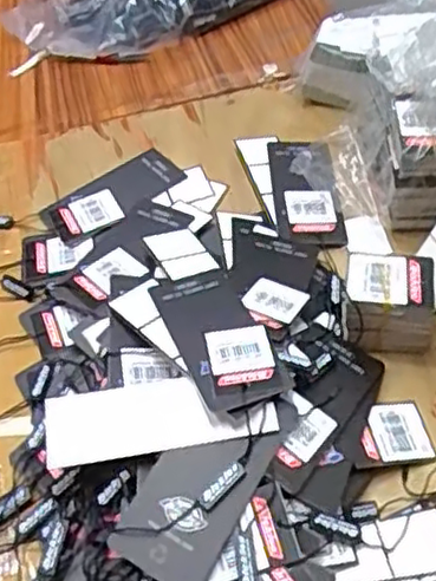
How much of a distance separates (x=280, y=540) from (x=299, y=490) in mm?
28

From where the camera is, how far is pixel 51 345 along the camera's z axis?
0.497 metres

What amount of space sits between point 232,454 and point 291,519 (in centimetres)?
4.3

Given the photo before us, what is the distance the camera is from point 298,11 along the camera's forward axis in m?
0.748

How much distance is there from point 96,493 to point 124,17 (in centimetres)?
44.6

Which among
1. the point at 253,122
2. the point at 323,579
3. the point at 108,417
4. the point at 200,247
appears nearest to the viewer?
the point at 323,579

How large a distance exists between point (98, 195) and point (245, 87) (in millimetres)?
182

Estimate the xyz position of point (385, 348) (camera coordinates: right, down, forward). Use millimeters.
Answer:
(104, 36, 473)

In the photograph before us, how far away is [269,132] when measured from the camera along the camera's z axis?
24.16 inches

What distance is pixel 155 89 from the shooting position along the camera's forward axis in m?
0.669

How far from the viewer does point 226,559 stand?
38.2 centimetres

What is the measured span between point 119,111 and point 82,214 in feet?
0.492

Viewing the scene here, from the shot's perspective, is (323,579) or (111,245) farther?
(111,245)

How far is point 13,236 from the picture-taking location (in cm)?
56.6

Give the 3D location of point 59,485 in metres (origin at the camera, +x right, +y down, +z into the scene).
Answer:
(-0.087, 0.106, 0.426)

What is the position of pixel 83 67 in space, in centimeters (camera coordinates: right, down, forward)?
(-13.0, -21.5, 71.1)

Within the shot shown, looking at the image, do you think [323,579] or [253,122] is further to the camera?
[253,122]

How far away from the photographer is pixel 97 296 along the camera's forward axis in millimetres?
507

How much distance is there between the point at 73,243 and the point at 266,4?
13.91 inches

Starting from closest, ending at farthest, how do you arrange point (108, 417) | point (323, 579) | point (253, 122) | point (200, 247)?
point (323, 579) < point (108, 417) < point (200, 247) < point (253, 122)

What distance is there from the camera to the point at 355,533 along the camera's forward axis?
39.1 cm

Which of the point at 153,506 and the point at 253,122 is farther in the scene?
the point at 253,122

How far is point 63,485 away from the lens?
0.426 meters
